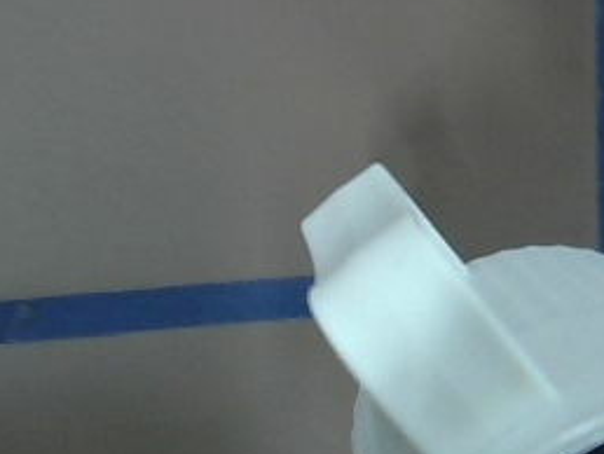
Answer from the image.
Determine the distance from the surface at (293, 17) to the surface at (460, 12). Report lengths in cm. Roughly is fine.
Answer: about 4 cm
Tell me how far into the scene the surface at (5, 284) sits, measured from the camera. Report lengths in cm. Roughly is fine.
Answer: about 24 cm
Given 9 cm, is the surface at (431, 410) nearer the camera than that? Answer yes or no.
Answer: no
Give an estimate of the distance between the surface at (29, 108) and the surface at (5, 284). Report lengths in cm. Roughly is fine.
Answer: about 4 cm
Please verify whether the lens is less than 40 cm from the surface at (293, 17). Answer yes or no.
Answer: yes
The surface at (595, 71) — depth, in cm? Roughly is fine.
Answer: about 25 cm
